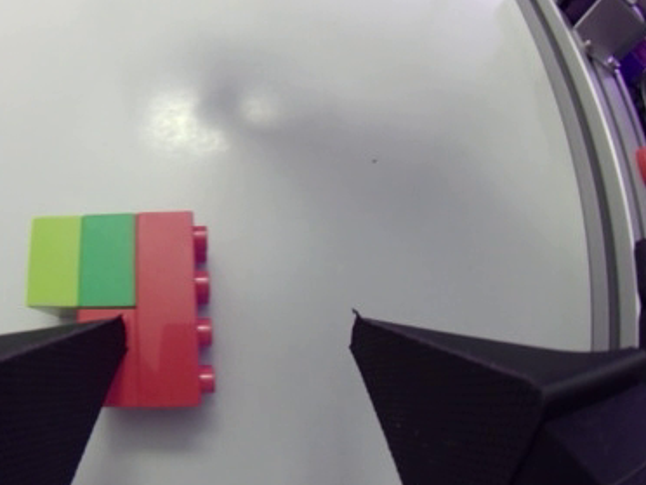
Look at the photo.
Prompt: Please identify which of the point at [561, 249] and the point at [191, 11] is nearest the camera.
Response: The point at [191, 11]

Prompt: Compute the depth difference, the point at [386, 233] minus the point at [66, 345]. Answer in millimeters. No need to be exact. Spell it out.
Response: One hundred nine millimetres

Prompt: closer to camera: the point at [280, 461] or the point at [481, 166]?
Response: The point at [280, 461]

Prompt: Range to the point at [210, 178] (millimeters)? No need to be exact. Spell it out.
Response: One hundred sixty-one millimetres

